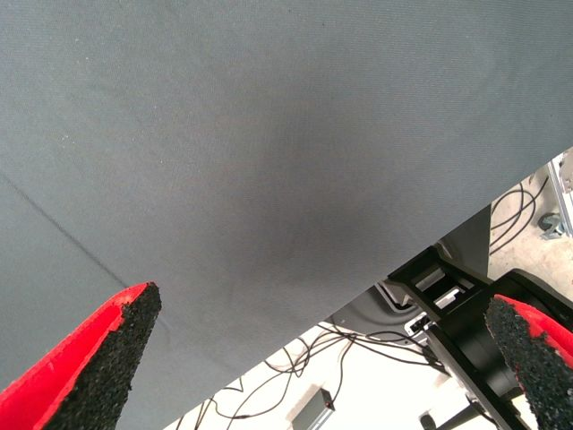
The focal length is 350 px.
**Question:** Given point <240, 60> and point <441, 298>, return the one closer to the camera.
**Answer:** Closer: point <240, 60>

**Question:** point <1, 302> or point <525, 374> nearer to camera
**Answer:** The nearer one is point <525, 374>.

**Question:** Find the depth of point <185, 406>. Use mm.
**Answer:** Close to 250 mm.

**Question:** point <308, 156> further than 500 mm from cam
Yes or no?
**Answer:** no

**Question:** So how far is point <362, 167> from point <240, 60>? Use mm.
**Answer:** Looks like 94 mm.

